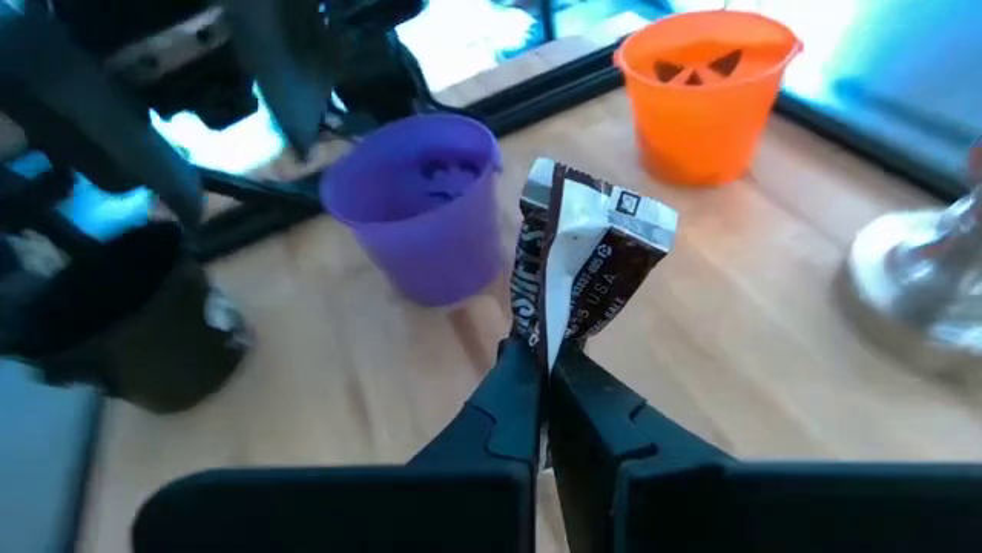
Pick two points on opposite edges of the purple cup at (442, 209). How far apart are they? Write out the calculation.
Real size ~ 17.0 cm
Endpoints: (373, 133), (499, 272)
Apparent size = sqrt((499 - 373)**2 + (272 - 133)**2) = 188 px
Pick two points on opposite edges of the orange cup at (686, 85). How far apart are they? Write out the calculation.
Real size ~ 14.7 cm
Endpoints: (615, 53), (765, 121)
Apparent size = sqrt((765 - 615)**2 + (121 - 53)**2) = 165 px
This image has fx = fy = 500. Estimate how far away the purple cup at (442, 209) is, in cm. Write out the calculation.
Distance from the camera = focal length * real size / apparent size = 500 * 17.0 / 188 = 45.2 cm
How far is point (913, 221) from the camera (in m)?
0.363
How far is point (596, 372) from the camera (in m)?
0.088
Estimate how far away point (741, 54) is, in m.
0.483
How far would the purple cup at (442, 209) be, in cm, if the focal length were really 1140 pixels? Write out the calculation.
Distance from the camera = focal length * real size / apparent size = 1140 * 17.0 / 188 = 103.1 cm
